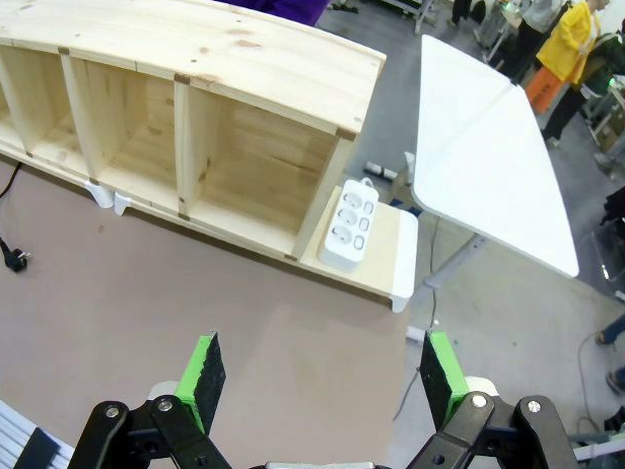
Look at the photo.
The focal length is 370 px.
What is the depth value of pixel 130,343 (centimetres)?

around 50.6 cm

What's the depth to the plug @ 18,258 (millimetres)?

around 491 mm

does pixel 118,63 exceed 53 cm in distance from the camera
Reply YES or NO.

NO

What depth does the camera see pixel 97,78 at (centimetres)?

around 45.2 cm

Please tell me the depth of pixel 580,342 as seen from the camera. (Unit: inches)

around 77.1 in

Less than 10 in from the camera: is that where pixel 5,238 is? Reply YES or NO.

NO

